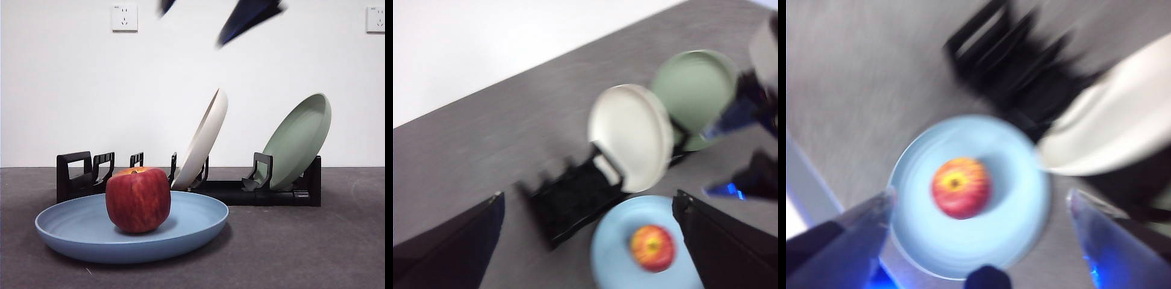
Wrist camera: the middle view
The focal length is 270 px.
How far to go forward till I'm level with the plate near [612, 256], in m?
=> 0.271 meters
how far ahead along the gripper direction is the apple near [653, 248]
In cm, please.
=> 23.1 centimeters
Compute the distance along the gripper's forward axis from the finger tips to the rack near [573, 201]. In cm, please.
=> 35.2 centimeters
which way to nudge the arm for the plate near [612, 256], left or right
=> right
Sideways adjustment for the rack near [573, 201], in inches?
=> left 1.3 inches
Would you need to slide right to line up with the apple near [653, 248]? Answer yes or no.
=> yes
